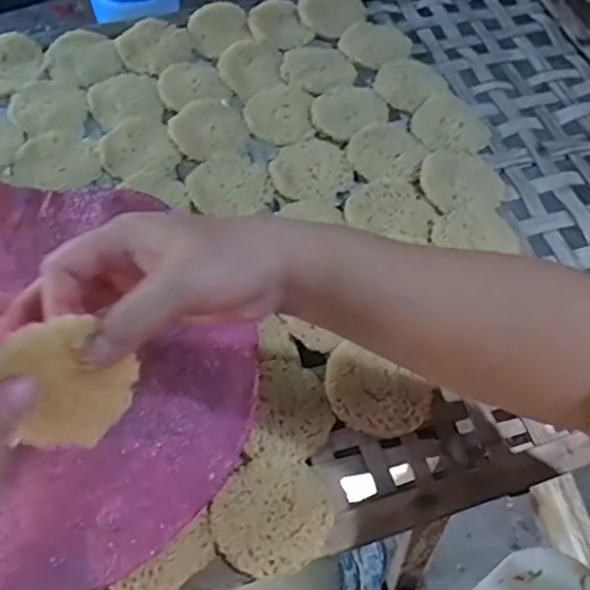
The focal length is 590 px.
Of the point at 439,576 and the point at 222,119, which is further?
the point at 439,576

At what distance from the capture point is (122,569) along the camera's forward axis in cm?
36.2

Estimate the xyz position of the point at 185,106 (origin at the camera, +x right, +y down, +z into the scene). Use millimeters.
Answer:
(-112, -193, 603)

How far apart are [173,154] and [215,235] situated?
1.057ft

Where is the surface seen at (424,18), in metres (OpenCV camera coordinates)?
(0.157, -0.334, 0.713)

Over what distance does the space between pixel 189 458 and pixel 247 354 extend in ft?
0.288

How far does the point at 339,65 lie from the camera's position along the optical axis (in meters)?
0.641

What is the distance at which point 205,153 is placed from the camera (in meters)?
0.566

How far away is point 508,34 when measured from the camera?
0.698 metres

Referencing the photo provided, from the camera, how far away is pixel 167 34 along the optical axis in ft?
2.131

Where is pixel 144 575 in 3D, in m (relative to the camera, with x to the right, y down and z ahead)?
(-0.092, 0.171, 0.360)

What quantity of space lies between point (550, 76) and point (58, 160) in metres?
0.534

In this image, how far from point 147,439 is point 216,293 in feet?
0.620

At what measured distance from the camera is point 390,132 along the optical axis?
577mm

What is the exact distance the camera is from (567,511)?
16.65 inches

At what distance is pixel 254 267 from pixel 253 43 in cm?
46.7

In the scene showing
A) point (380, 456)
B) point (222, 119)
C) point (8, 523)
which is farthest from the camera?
point (222, 119)

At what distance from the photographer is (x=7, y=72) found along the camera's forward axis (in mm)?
621

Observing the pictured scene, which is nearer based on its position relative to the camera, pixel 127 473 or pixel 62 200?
pixel 127 473

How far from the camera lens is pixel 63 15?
6.726 feet

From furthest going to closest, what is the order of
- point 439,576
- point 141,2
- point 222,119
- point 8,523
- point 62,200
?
point 141,2
point 439,576
point 222,119
point 62,200
point 8,523

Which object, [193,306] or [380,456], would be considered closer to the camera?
[193,306]

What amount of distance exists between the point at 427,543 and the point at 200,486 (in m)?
0.542
